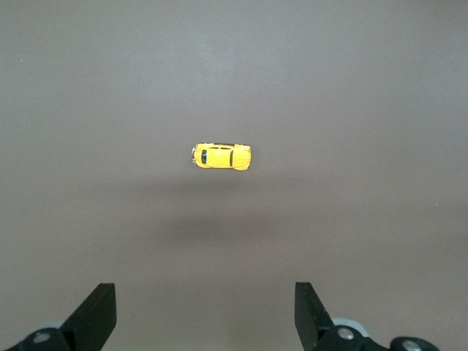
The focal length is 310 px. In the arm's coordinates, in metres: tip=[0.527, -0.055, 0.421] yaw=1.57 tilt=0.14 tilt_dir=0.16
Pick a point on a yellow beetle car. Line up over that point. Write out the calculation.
Yellow beetle car: at (208, 155)
Where the gripper would land: (214, 156)
Offset right in the image ≈ -0.010 m
Offset up in the image ≈ 0.002 m
Image right, in the arm's axes = (cos(yaw), sin(yaw)) = (cos(1.57), sin(1.57)) = (0.001, 1.000)
Image up, in the arm's axes = (-sin(yaw), cos(yaw)) = (-1.000, 0.001)
Move = offset right × image right + offset up × image up = -0.010 × (0.001, 1.000) + 0.002 × (-1.000, 0.001) = (-0.002, -0.010) m
Target = tip + move = (0.527, -0.055) + (-0.002, -0.010) = (0.525, -0.065) m
Length of the move = √((-0.002)² + (-0.010)²) = 0.010 m
Lined up to begin with (within 0.02 m)? 0.010 < 0.02, so yes
